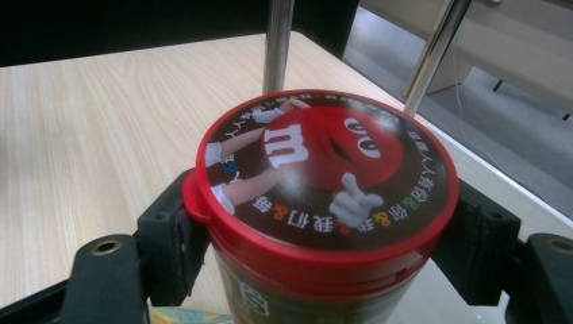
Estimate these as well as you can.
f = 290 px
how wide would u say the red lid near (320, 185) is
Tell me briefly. 6.1 cm wide.
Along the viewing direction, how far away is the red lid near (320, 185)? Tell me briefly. 6.9 cm or so.
